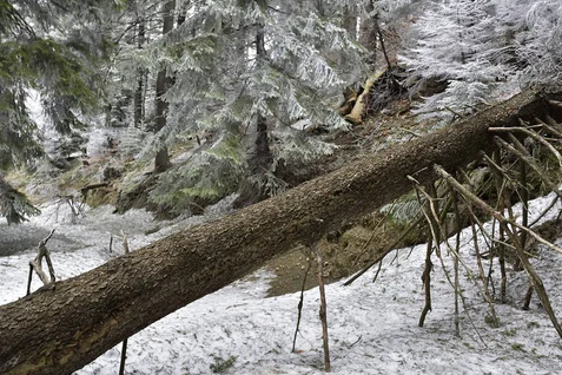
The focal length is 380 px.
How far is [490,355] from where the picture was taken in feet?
9.31

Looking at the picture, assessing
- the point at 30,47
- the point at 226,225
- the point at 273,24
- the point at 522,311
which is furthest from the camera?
the point at 273,24

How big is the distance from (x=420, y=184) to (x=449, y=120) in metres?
3.24

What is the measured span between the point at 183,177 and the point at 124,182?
709 cm

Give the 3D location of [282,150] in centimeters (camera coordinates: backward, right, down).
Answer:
(-886, 4, -87)

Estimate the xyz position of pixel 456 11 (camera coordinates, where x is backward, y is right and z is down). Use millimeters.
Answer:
(-7473, 3552, -3560)

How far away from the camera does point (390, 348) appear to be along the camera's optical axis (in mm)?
3086

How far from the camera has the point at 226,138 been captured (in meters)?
7.69

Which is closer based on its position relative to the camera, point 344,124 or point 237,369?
point 237,369

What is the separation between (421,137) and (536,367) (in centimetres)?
208

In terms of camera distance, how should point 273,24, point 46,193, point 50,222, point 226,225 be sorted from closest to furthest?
1. point 226,225
2. point 273,24
3. point 50,222
4. point 46,193

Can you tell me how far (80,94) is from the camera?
6.18 m

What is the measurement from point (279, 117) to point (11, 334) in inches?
257

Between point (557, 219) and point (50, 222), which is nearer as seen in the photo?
point (557, 219)

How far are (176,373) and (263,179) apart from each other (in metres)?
5.78

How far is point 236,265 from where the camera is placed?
283 cm

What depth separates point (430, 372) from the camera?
2.66 metres

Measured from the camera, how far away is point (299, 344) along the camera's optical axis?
341 centimetres

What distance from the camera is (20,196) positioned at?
6914mm

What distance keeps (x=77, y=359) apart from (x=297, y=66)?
6.91 m

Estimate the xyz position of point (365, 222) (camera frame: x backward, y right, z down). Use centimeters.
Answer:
(-683, 155, 63)

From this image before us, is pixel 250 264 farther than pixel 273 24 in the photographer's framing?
No

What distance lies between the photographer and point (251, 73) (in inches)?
309
